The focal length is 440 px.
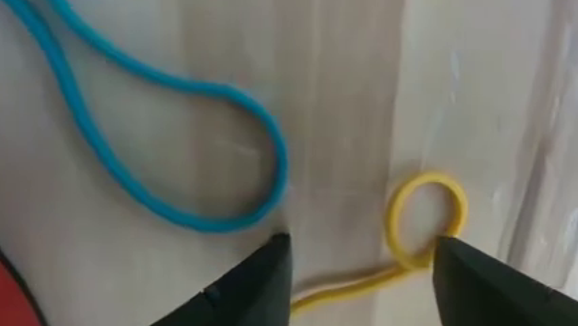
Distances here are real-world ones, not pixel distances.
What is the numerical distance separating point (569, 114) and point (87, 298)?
11.4 cm

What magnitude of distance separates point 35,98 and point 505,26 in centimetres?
8.9

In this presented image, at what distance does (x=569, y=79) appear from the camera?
9.3 centimetres

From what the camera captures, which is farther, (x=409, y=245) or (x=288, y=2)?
(x=409, y=245)

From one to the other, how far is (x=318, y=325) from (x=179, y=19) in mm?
76

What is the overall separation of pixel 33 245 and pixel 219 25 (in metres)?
0.058

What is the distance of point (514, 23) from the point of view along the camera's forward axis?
0.283 ft

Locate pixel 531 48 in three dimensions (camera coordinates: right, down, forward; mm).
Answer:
(50, -24, 89)

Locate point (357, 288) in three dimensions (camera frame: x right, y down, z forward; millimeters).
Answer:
(17, 30, 104)

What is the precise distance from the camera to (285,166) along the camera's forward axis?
90 mm

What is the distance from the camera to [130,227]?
0.092 metres

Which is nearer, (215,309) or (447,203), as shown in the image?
(215,309)

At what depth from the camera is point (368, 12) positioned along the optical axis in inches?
3.22

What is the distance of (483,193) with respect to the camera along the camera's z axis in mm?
100

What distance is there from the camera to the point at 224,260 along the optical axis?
0.320ft

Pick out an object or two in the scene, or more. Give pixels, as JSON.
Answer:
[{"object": "yellow band", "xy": [419, 220]}]

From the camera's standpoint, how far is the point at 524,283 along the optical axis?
0.076 meters
